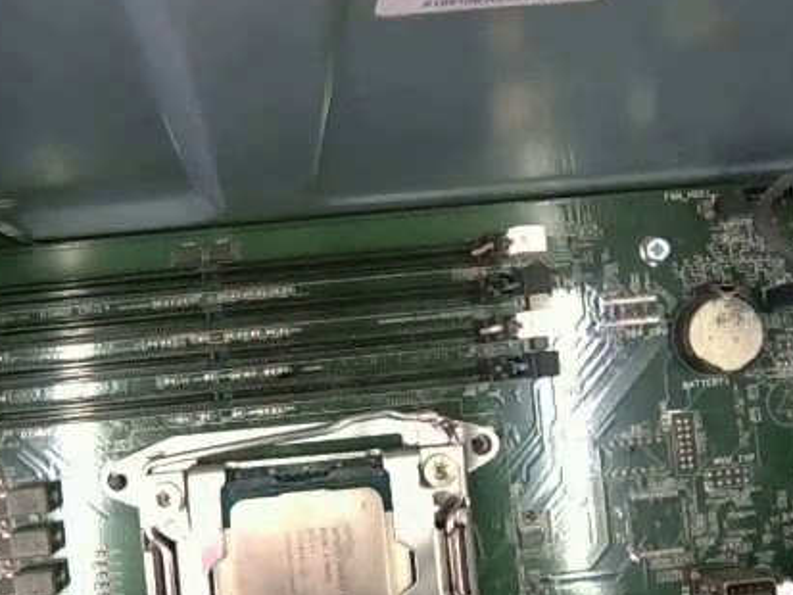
### Judging by the image, how wide do you think the round coin battery is?
24mm

### how far is the green motherboard at (694, 534) from the round coin battery at (713, 331) in real life
54mm

